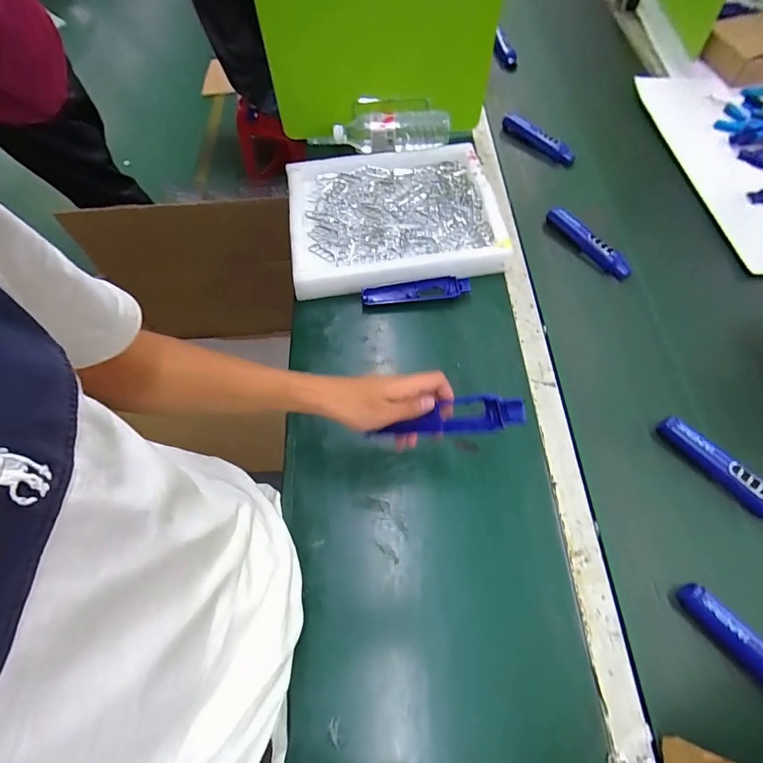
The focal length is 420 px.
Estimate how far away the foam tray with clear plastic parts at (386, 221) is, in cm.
73.6
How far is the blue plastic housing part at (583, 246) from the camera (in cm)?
73.0
